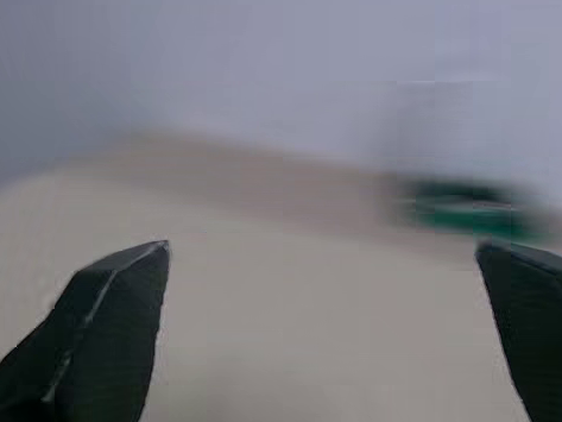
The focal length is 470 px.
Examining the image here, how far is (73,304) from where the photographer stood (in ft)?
0.22

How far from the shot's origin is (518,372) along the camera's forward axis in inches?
3.33

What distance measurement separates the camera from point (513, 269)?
87mm

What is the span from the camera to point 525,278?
0.08 m

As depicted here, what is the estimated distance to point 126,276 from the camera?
0.08 meters

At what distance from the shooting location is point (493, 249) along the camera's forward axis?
9.7cm

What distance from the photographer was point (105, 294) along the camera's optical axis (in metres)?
0.07

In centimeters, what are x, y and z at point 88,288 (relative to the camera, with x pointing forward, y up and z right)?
(6.9, -1.2, -2.9)

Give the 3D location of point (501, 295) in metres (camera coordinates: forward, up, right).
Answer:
(0.092, -0.017, 0.044)

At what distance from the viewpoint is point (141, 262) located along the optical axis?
0.278 ft

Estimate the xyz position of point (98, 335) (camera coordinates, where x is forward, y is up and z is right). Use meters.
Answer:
(0.065, -0.017, -0.025)

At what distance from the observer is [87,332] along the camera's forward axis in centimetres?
6.3
